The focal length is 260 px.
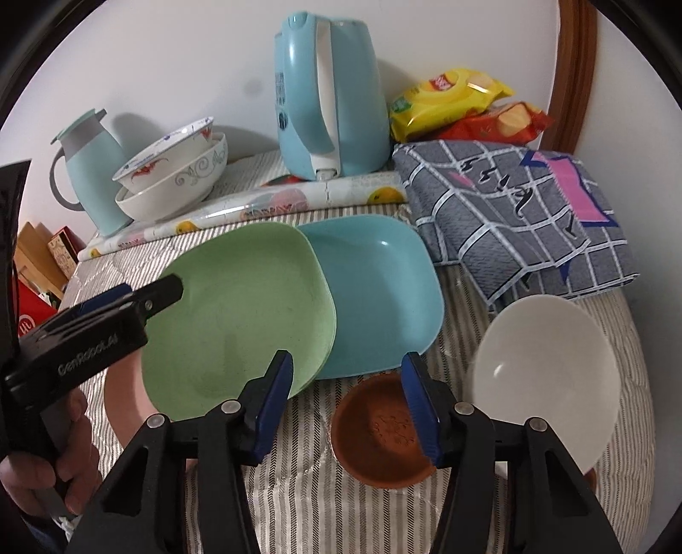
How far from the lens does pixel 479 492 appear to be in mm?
41

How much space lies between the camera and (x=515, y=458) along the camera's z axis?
0.189 ft

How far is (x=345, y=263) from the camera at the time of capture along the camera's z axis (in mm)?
230

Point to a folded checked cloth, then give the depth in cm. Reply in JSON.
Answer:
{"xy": [512, 217], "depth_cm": 19.7}

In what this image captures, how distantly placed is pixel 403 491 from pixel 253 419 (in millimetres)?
131

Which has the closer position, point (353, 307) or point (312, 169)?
point (353, 307)

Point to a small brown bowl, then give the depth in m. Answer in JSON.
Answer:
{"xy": [380, 435], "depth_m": 0.151}

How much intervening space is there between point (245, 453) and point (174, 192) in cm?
31.7

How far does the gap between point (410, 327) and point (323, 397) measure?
81 mm

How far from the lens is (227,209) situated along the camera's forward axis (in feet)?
0.899

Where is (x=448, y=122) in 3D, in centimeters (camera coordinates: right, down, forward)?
(13.2, -21.7, 27.0)

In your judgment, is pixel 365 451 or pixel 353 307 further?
pixel 353 307

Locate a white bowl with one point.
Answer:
(550, 384)

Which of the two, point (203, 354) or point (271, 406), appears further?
point (203, 354)

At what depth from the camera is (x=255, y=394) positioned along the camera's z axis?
8.3 centimetres

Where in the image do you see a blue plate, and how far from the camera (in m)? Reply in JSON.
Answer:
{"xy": [384, 294], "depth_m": 0.209}

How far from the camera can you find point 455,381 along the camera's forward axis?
17.2cm

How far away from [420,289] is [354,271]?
0.059 metres

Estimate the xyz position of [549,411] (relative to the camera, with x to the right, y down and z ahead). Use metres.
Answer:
(0.154, 0.092, 0.138)

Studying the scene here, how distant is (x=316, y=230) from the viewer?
0.236 m

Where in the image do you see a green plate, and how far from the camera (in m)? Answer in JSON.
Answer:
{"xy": [239, 315], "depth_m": 0.182}

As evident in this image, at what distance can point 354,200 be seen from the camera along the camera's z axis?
0.267 meters
